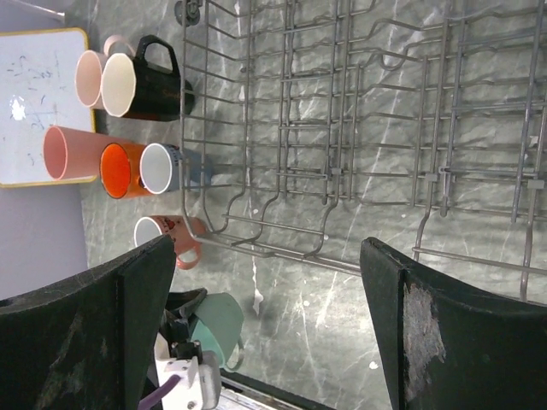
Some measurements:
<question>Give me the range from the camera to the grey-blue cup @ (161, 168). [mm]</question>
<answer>487 mm.</answer>
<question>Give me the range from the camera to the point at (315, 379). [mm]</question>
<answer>440 mm.</answer>
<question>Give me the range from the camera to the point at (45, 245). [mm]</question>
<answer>734 mm.</answer>
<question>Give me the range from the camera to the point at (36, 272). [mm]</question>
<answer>719 mm.</answer>
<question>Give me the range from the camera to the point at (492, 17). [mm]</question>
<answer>298 mm.</answer>
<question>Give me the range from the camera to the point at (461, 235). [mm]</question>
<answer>328 mm.</answer>
